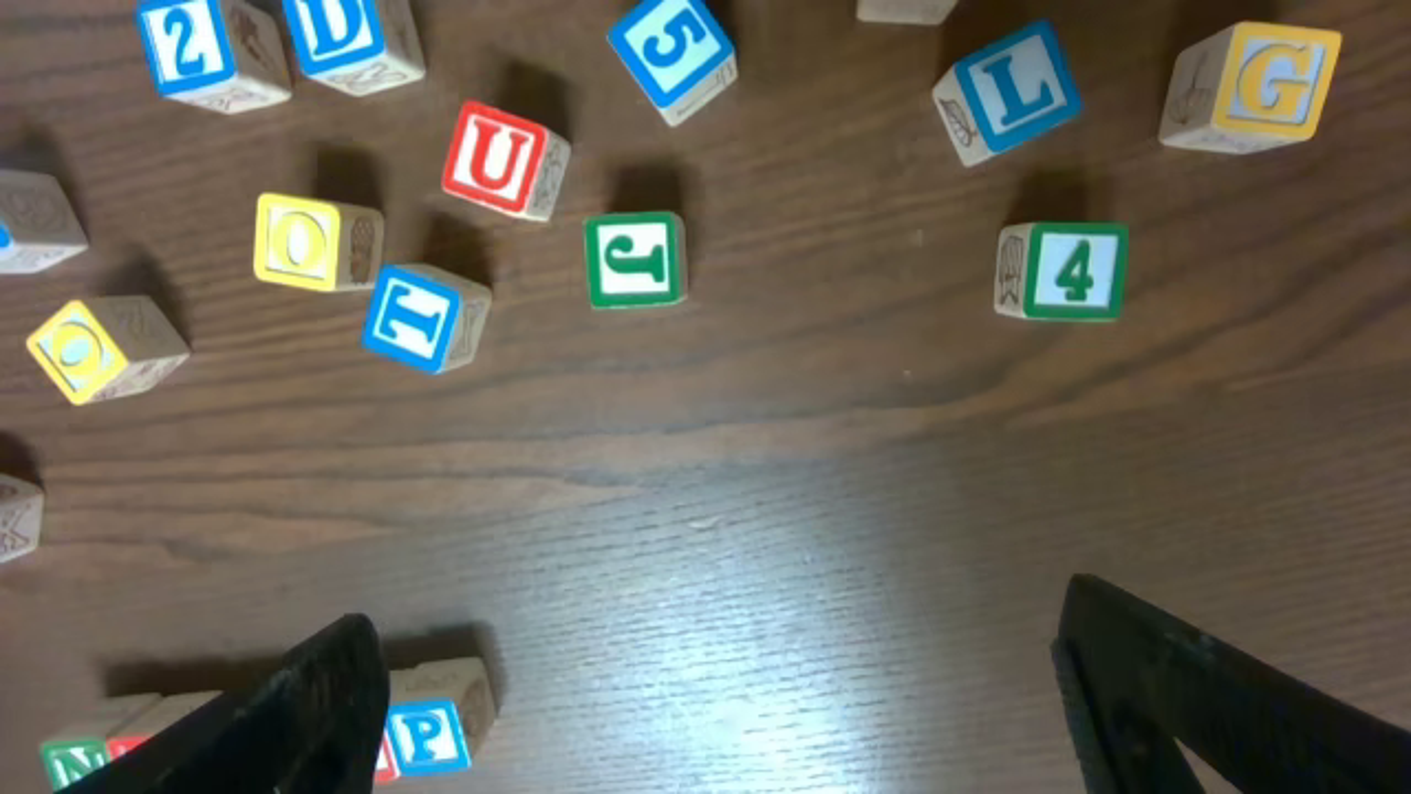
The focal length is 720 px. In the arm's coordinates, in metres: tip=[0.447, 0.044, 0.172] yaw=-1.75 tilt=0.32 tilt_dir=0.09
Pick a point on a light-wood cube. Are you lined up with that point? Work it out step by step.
Light-wood cube: at (111, 349)
Spot straight below the gripper: (741, 427)
Error right in the image ~ -0.228 m
Error up in the image ~ 0.029 m
Image right, in the arm's axes = (cos(yaw), sin(yaw)) = (cos(-1.75), sin(-1.75)) = (-0.178, -0.984)
Image up, in the arm's axes = (-sin(yaw), cos(yaw)) = (0.984, -0.178)
Move = error right * image right + error up * image up = -0.228 * (-0.178, -0.984) + 0.029 * (0.984, -0.178) = (0.069, 0.219) m
Target = tip + move = (0.447, 0.044) + (0.069, 0.219) = (0.516, 0.263) m
Distance to move = sqrt(0.069**2 + 0.219**2) = 0.230 m
Lined up (within 0.02 m)? 0.230 >= 0.02, so no
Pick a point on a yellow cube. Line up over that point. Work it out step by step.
Yellow cube: at (316, 234)
Spot straight below the gripper: (741, 427)
Error right in the image ~ -0.146 m
Error up in the image ~ 0.069 m
Image right, in the arm's axes = (cos(yaw), sin(yaw)) = (cos(-1.75), sin(-1.75)) = (-0.178, -0.984)
Image up, in the arm's axes = (-sin(yaw), cos(yaw)) = (0.984, -0.178)
Move = error right * image right + error up * image up = -0.146 * (-0.178, -0.984) + 0.069 * (0.984, -0.178) = (0.094, 0.131) m
Target = tip + move = (0.447, 0.044) + (0.094, 0.131) = (0.541, 0.175) m
Distance to move = sqrt(0.094**2 + 0.131**2) = 0.161 m
Lined up before moving (within 0.02 m)? 0.161 >= 0.02, so no
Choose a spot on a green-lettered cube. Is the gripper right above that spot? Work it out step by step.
Green-lettered cube: at (1061, 267)
Spot straight below the gripper: (741, 427)
Error right in the image ~ 0.100 m
Error up in the image ~ 0.059 m
Image right, in the arm's axes = (cos(yaw), sin(yaw)) = (cos(-1.75), sin(-1.75)) = (-0.178, -0.984)
Image up, in the arm's axes = (-sin(yaw), cos(yaw)) = (0.984, -0.178)
Move = error right * image right + error up * image up = 0.100 * (-0.178, -0.984) + 0.059 * (0.984, -0.178) = (0.040, -0.109) m
Target = tip + move = (0.447, 0.044) + (0.040, -0.109) = (0.487, -0.065) m
Distance to move = sqrt(0.040**2 + (-0.109)**2) = 0.116 m
Lined up (within 0.02 m)? 0.116 >= 0.02, so no
